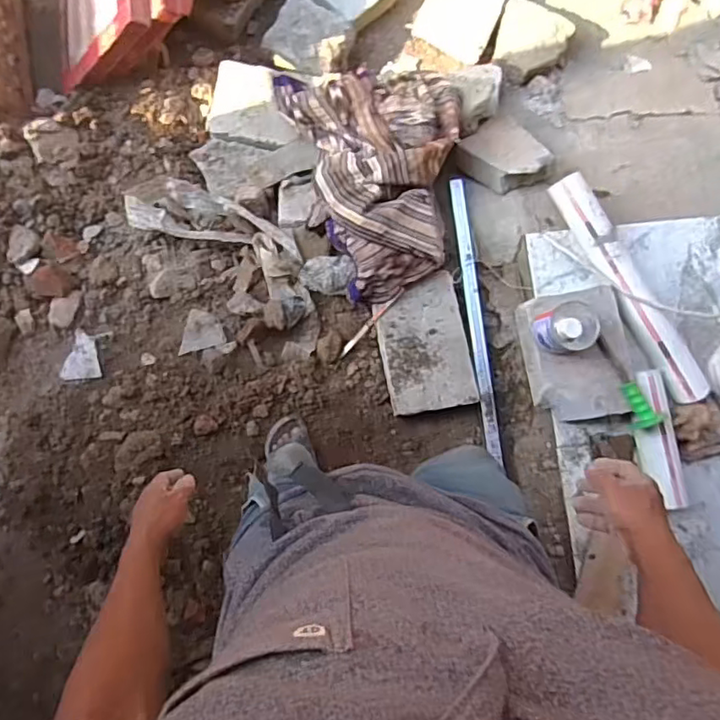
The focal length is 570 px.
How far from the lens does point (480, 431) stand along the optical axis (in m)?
1.385

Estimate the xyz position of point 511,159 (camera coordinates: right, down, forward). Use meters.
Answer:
(0.343, -0.466, 1.348)

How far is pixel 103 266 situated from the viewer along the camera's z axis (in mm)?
1317

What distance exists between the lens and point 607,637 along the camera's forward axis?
290 mm

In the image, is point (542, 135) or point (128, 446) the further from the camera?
point (542, 135)

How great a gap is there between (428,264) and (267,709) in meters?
1.168

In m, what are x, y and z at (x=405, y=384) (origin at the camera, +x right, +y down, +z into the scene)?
(0.098, 0.055, 1.333)

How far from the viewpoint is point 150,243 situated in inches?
53.53

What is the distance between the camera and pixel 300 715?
223 millimetres

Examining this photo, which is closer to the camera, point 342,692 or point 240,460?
point 342,692

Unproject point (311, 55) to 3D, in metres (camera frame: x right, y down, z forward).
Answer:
(-0.130, -0.794, 1.447)

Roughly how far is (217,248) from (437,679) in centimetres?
130.7

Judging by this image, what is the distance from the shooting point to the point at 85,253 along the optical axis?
1.315 meters

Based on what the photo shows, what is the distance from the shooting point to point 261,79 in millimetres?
1417

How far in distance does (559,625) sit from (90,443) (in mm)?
1201

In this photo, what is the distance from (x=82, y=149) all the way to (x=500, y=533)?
52.06 inches

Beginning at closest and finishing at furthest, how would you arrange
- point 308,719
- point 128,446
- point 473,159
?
point 308,719 → point 128,446 → point 473,159

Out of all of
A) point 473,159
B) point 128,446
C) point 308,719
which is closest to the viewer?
point 308,719

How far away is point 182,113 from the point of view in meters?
1.460

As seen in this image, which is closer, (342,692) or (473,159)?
(342,692)

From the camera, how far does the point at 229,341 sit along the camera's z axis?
135.4 centimetres

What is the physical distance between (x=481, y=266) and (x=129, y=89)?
1.014 meters

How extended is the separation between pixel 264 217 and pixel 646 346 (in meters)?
0.921
